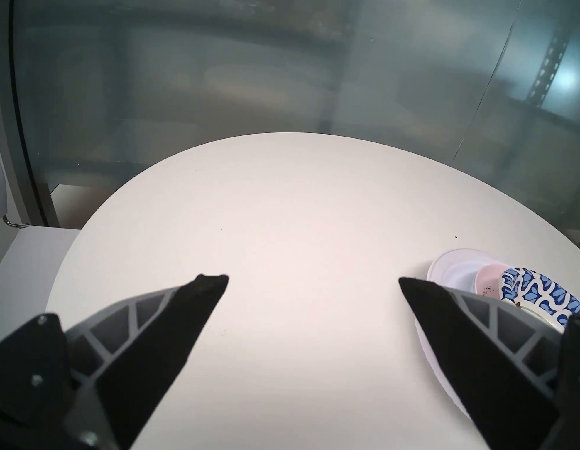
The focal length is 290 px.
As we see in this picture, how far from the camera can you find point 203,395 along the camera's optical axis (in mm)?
219

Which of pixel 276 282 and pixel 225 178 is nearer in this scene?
pixel 276 282

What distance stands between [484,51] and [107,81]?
104.2 cm

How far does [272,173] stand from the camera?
51.3cm

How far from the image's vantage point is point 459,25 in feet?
2.09

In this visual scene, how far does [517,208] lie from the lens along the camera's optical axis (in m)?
0.59

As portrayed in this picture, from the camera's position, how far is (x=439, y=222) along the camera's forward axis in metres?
0.48

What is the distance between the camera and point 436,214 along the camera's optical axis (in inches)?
19.77

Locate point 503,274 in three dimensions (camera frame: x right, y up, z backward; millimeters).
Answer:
(255, -62, -308)

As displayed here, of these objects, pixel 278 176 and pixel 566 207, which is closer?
pixel 278 176

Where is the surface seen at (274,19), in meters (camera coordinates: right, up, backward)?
(-0.043, 0.491, -0.625)

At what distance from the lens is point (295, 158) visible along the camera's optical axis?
0.58 m

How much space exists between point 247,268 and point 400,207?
310 millimetres

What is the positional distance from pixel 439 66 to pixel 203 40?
2.095 ft

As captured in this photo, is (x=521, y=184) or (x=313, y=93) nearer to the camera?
(x=313, y=93)

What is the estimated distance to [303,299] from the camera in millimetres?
309

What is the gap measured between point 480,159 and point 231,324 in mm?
1025

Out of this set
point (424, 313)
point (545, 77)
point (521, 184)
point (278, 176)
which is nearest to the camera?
point (424, 313)

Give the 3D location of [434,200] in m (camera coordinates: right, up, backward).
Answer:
(0.289, 0.047, -0.542)

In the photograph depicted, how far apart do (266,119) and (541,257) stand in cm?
72.4

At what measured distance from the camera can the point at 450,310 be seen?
0.08 m

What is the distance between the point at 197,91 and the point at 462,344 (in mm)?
811

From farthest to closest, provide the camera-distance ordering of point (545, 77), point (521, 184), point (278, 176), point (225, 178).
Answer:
point (521, 184)
point (545, 77)
point (278, 176)
point (225, 178)
